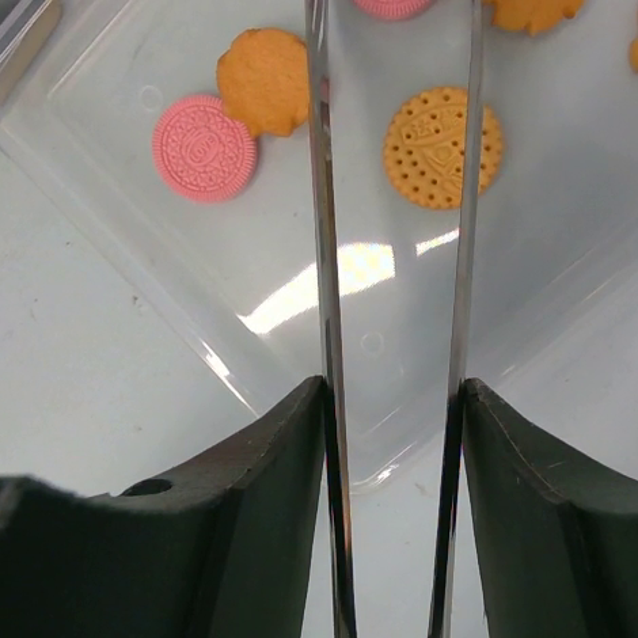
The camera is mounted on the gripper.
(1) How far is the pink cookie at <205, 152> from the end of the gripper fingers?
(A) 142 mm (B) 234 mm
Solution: (A)
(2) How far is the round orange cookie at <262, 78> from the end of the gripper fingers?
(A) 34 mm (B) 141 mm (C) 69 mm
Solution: (B)
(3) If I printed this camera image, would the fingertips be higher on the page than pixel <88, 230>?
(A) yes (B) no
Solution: (B)
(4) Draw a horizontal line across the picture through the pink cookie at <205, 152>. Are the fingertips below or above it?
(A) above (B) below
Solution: (B)
